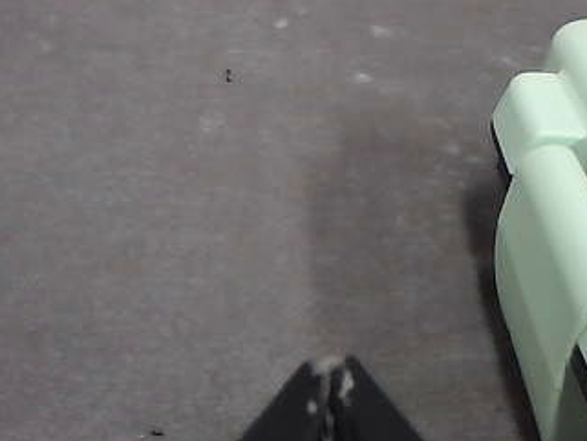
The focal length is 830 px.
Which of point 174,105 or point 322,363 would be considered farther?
point 174,105

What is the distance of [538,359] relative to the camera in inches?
9.73

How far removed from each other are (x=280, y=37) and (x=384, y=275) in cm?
22.6

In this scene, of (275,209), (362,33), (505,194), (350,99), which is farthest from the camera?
(362,33)

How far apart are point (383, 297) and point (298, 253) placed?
0.130ft

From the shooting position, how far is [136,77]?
17.46 inches

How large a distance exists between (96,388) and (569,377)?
0.475ft

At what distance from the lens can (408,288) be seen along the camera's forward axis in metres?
0.321

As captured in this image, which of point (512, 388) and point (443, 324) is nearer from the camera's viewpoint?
point (512, 388)

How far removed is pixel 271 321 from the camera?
301 mm

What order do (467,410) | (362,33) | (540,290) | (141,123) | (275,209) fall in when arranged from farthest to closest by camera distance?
(362,33) → (141,123) → (275,209) → (467,410) → (540,290)

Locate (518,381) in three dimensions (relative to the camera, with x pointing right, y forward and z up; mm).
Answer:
(77, 284, -55)

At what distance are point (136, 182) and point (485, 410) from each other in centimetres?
17.8

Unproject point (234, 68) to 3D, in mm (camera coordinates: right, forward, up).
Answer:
(-33, 462, 85)

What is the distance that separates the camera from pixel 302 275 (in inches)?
12.68

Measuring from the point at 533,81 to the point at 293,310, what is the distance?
12.2cm

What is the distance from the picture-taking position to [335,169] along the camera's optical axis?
1.266 feet

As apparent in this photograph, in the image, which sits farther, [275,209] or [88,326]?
[275,209]

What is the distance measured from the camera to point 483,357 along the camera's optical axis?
0.292 metres

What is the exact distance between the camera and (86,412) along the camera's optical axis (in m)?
0.262

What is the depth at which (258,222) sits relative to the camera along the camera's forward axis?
348 mm

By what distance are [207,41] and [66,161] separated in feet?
0.491

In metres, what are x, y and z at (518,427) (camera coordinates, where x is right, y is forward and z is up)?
(0.072, 0.268, -0.067)
